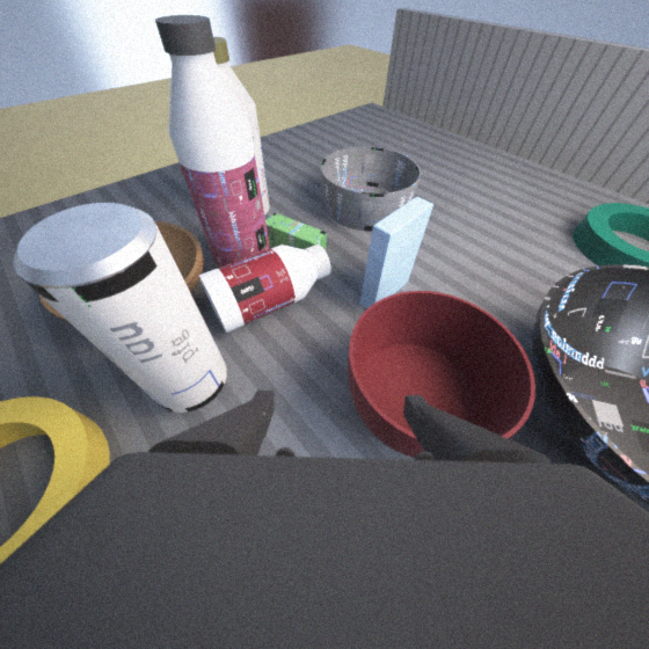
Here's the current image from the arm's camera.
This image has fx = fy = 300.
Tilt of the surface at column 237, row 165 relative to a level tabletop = 89 deg
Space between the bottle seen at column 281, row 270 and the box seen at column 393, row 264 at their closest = 34 millimeters
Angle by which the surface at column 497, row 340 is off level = 88 deg
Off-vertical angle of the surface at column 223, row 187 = 0 deg
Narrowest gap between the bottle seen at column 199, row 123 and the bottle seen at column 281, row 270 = 11 millimeters
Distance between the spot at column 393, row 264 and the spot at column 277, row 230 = 129 millimeters
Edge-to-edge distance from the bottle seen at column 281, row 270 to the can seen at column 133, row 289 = 15 millimeters
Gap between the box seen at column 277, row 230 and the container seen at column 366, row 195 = 49 millimeters
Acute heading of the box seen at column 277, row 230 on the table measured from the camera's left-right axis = 31 deg
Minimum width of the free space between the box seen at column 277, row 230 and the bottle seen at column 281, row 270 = 8 millimeters
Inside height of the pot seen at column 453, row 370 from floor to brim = 52 millimeters
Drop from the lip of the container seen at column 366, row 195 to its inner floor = 46 millimeters
